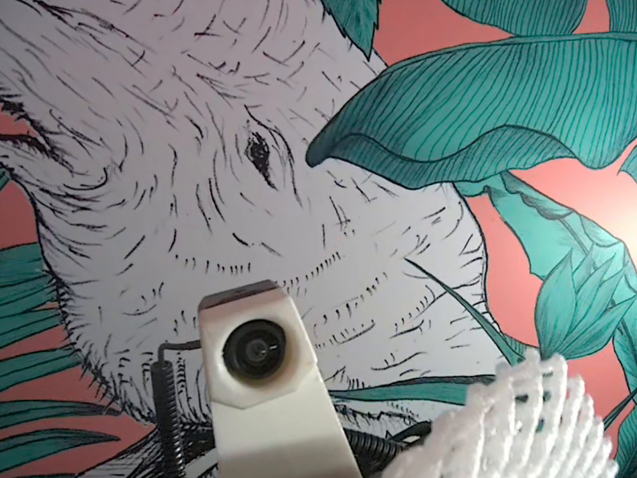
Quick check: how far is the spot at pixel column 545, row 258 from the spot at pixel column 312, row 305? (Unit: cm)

30.8 cm

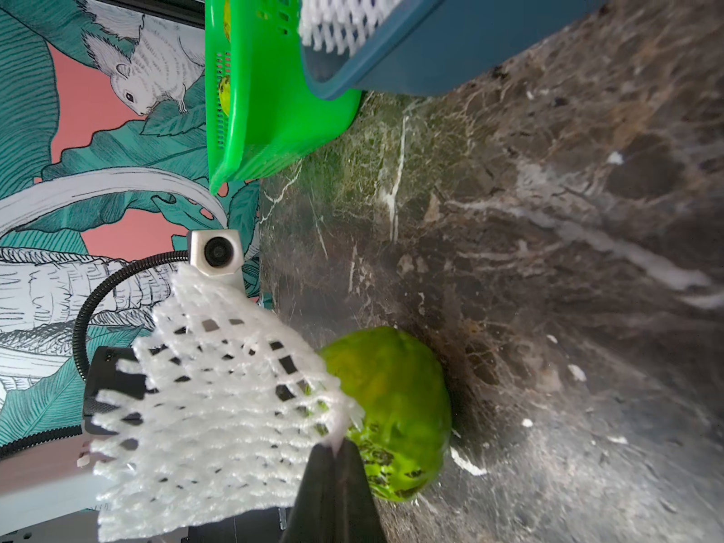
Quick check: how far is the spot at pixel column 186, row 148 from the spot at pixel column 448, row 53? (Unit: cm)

62.1 cm

